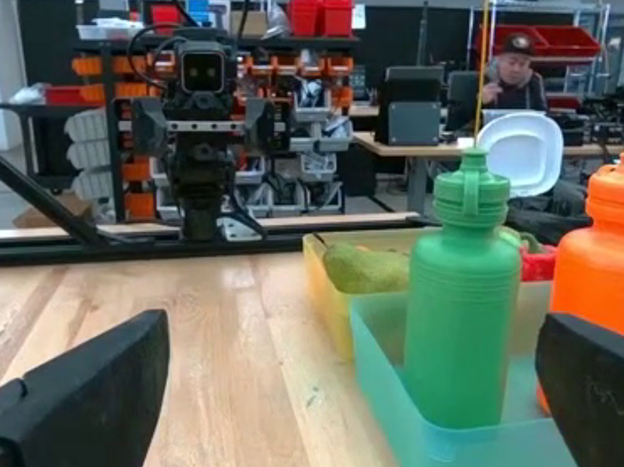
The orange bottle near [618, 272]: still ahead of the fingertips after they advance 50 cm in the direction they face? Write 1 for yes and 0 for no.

0

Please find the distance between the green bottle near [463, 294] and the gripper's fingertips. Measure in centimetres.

About 24.8 cm straight-line.

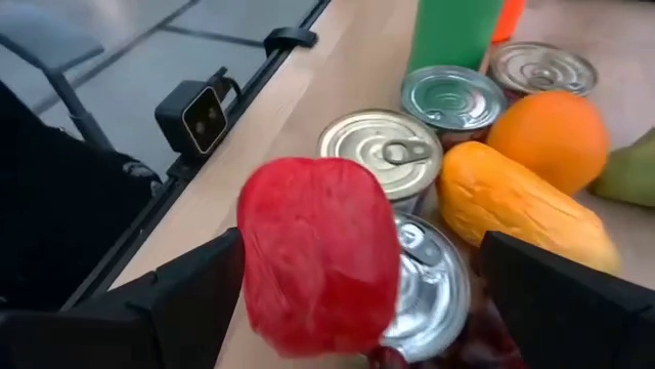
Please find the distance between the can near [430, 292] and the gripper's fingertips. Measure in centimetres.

About 8.7 cm straight-line.

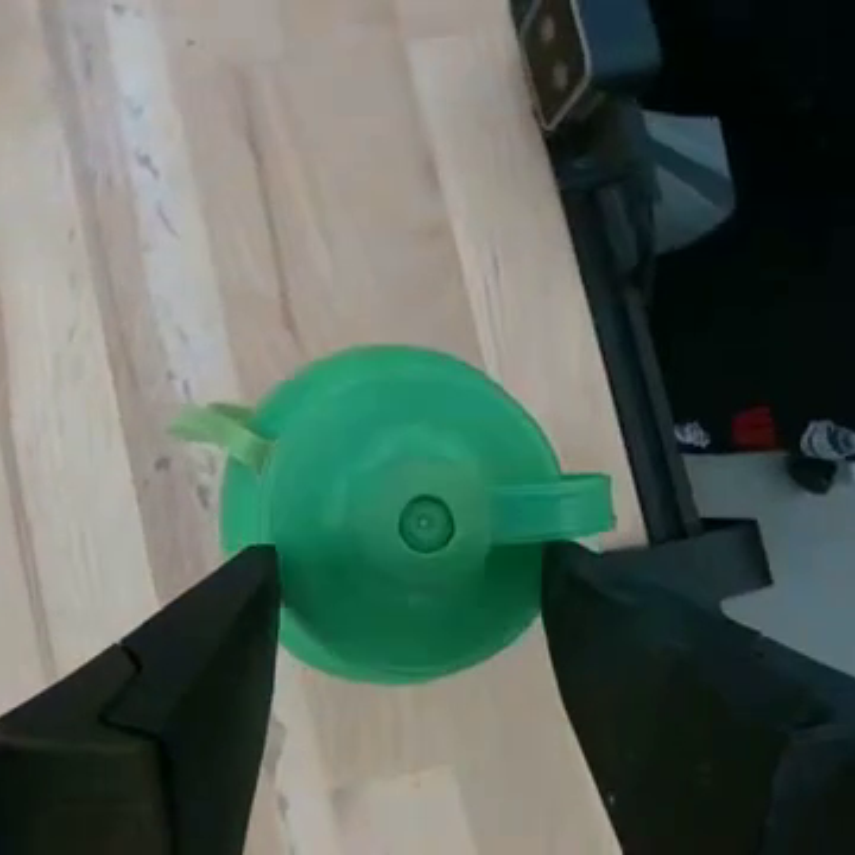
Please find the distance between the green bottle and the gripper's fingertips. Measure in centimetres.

About 1.2 cm straight-line.

